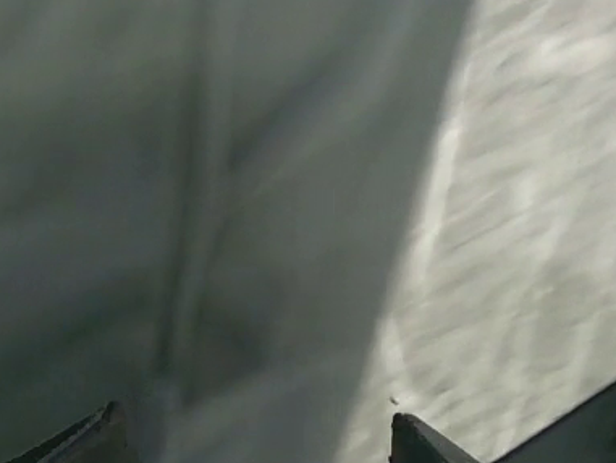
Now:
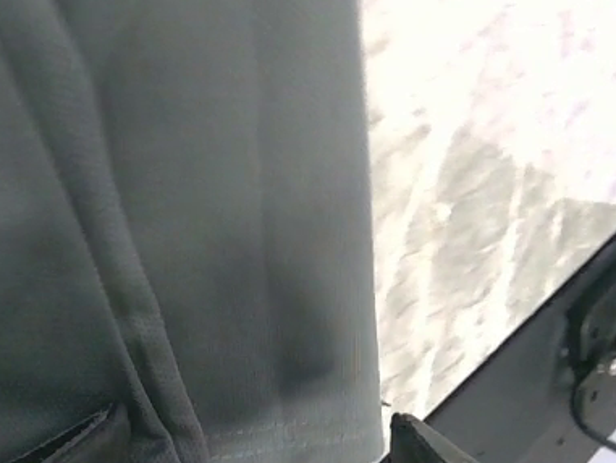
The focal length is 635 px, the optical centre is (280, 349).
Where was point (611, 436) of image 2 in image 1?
out of view
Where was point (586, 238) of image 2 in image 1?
out of view
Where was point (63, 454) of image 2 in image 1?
on the gripper
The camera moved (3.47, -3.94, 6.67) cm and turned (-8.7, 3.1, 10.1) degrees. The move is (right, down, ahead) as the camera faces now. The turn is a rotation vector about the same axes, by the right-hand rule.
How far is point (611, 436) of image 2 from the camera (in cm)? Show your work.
Same point in image 1: out of view, so can't triangulate
Depth: about 36.9 cm
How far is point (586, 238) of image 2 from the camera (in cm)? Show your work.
Same point in image 1: out of view, so can't triangulate
Depth: about 28.5 cm
